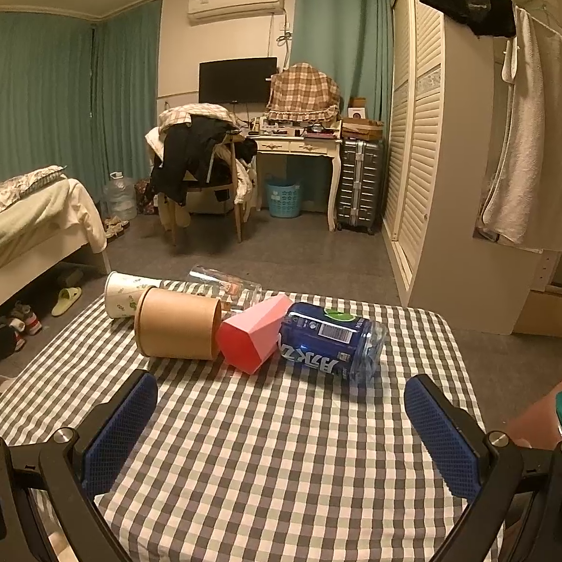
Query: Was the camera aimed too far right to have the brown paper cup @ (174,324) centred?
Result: yes
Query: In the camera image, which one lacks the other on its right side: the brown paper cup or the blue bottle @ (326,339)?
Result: the blue bottle
